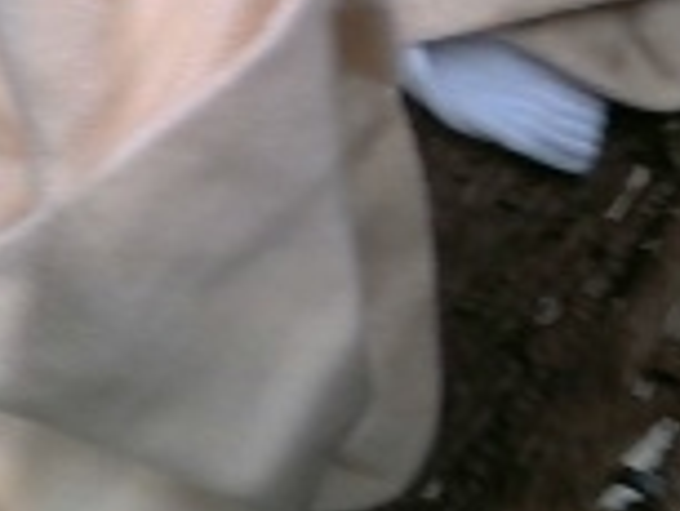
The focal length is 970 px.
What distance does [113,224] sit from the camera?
0.127 m

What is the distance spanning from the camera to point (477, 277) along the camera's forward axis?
0.205 meters

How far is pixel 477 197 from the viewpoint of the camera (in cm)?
20.7

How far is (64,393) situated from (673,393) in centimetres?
9.4

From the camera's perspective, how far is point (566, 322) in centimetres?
20.9

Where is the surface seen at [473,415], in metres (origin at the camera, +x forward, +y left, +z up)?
(0.203, -0.027, -0.033)

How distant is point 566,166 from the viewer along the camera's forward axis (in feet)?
0.665

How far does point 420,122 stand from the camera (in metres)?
0.204

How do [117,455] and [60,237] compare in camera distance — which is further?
[117,455]

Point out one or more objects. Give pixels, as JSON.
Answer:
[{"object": "beige cloth", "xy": [175, 144]}]

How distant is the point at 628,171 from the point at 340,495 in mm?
94

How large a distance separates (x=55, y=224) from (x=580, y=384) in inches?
3.94

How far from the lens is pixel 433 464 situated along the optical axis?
0.201 metres

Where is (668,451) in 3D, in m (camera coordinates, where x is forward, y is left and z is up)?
(0.150, -0.049, -0.029)

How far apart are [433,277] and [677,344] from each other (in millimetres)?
56

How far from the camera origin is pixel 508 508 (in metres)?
0.174
